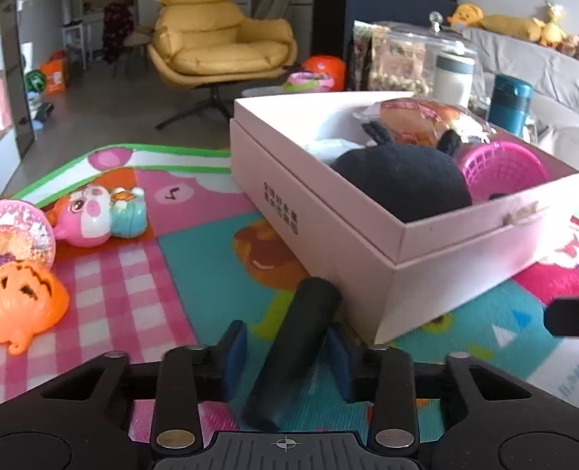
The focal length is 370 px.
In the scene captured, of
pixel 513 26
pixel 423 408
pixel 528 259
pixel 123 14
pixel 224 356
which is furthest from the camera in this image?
pixel 123 14

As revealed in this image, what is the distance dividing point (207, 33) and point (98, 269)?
81.34 inches

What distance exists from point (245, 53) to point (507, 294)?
173.4cm

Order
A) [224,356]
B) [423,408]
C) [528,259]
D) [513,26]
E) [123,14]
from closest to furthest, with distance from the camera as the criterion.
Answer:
[224,356]
[423,408]
[528,259]
[513,26]
[123,14]

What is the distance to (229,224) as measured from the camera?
24.8 cm

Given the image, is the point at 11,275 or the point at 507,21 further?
the point at 507,21

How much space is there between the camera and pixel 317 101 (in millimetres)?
297

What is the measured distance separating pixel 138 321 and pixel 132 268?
0.04 metres

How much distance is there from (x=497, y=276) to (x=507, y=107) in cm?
37.1

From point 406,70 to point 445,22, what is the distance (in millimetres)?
1898

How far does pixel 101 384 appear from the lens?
7.3 centimetres

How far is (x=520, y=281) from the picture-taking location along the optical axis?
0.21 meters

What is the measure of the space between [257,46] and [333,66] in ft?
3.03

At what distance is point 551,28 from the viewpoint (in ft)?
4.80

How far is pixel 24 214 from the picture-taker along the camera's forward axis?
0.561ft

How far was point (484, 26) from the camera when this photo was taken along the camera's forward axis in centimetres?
184.2

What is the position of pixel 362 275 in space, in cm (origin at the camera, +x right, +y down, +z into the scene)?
(3.2, 1.7, 15.9)

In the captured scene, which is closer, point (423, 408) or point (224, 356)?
point (224, 356)

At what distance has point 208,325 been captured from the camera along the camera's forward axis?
17.5 centimetres

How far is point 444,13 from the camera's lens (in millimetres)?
2069

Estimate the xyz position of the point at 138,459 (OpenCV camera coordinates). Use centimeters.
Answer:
(-2.6, 3.9, 5.2)

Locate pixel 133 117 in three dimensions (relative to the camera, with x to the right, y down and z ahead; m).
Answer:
(-1.001, -0.761, 2.162)

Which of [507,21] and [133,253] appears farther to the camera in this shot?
[507,21]
